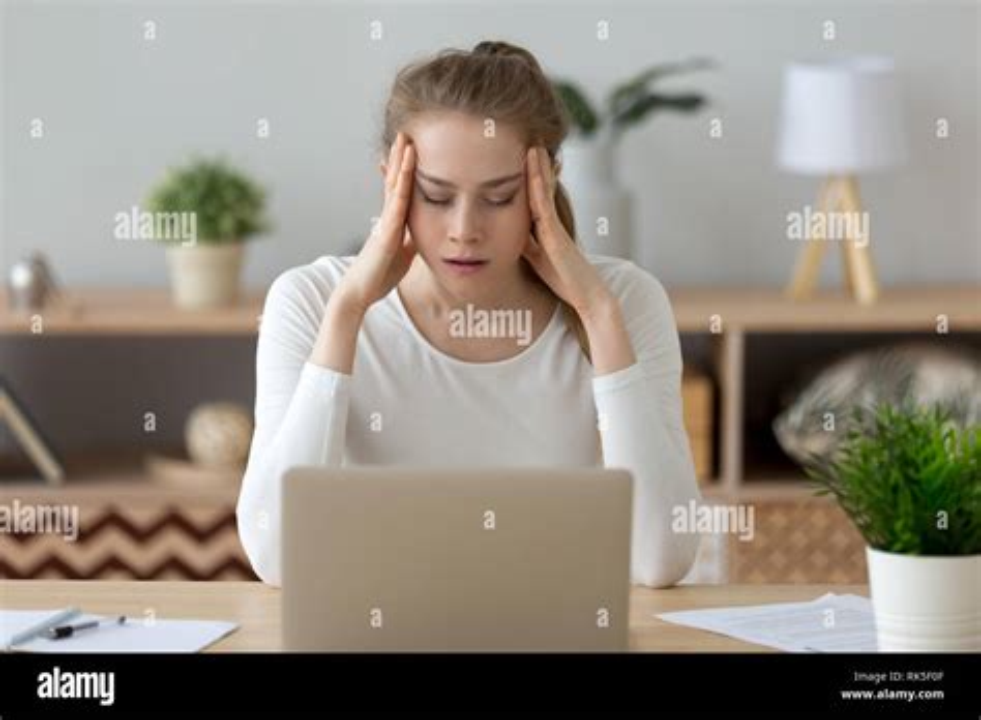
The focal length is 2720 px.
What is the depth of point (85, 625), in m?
3.759
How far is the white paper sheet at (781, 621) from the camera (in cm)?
391.2
